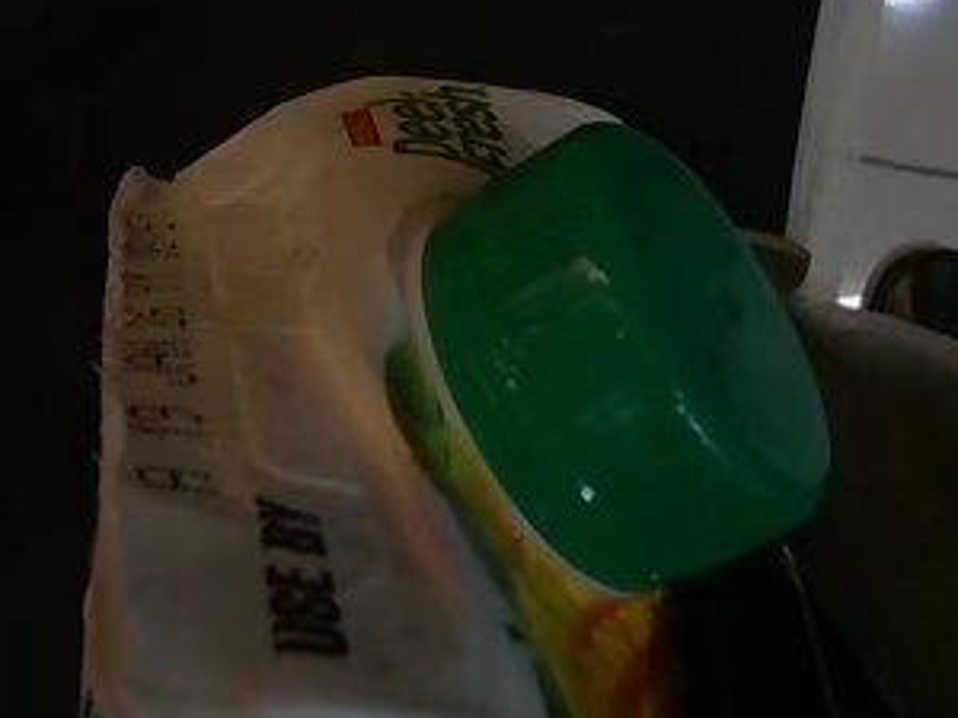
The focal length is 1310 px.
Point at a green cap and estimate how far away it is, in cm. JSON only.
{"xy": [624, 365], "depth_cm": 6.5}
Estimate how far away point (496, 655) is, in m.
0.066
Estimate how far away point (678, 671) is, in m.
0.071
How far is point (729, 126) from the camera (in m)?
0.521
